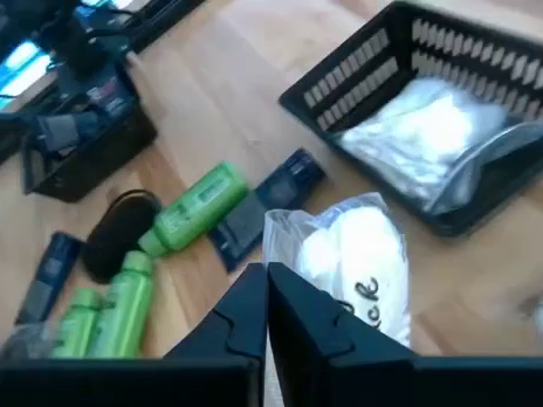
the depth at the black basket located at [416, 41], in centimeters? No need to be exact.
27 cm.
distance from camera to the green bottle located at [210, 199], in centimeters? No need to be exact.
30 cm.
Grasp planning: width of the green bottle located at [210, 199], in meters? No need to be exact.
Maybe 0.03 m.
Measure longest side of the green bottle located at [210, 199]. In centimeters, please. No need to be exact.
Estimated 10 cm.
